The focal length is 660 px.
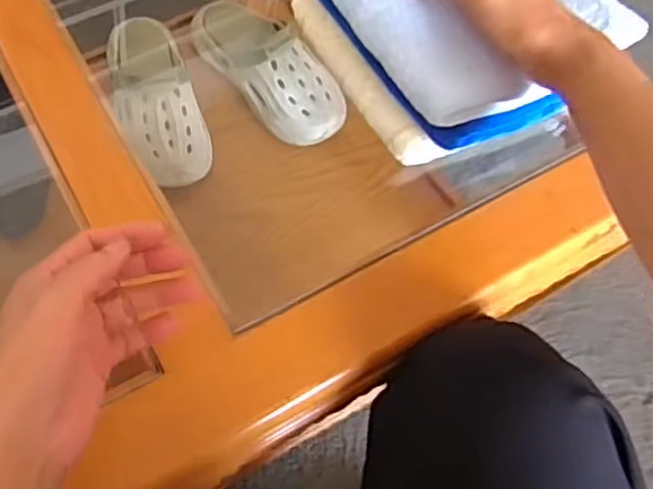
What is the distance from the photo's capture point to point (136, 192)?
0.480 m

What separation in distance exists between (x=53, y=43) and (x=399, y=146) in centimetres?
29.7

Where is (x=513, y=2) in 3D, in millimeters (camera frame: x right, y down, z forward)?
(113, -156, 447)

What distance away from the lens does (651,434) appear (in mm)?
920

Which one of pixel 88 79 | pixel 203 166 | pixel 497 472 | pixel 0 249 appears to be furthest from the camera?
pixel 203 166

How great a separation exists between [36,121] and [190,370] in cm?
23.4

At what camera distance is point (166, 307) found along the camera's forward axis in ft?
1.252

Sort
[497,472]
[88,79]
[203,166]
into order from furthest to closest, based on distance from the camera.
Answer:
1. [203,166]
2. [88,79]
3. [497,472]

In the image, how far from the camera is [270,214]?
88.0 centimetres

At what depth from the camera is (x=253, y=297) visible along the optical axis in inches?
33.33

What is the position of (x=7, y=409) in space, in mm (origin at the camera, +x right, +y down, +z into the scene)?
(-140, 73, 274)

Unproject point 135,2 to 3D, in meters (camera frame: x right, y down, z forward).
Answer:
(-0.332, -0.421, 1.072)

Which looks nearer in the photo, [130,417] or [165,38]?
[130,417]

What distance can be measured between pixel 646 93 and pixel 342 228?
0.478 meters

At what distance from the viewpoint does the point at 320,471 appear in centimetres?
81.3

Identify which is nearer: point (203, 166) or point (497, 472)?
point (497, 472)

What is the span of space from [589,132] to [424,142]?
110 millimetres

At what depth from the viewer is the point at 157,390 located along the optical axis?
438mm

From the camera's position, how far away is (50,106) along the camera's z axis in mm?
494

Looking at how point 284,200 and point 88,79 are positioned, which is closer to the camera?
point 88,79

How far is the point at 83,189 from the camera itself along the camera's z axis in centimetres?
47.2

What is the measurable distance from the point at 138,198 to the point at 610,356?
682 mm

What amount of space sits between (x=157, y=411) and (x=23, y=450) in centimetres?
16.4
